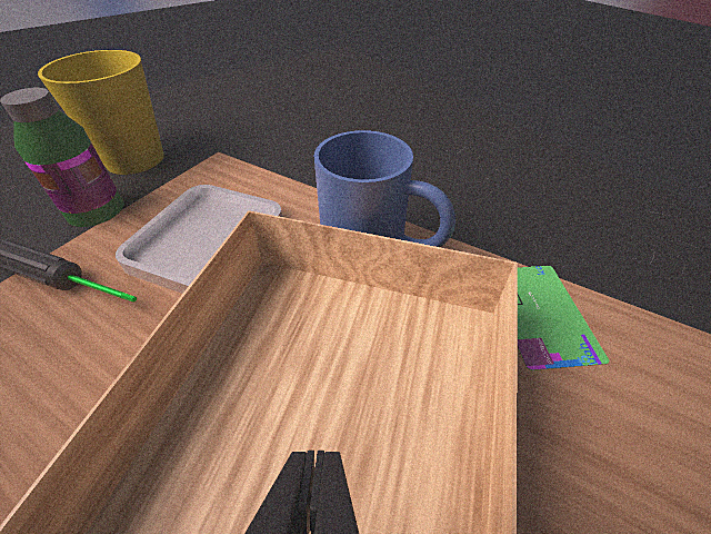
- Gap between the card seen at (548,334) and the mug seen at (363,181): 5 centimeters
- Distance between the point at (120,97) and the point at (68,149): 8 centimeters
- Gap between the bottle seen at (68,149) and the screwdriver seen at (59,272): 4 centimeters
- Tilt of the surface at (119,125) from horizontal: 82°
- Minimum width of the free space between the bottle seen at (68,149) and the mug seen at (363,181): 19 centimeters
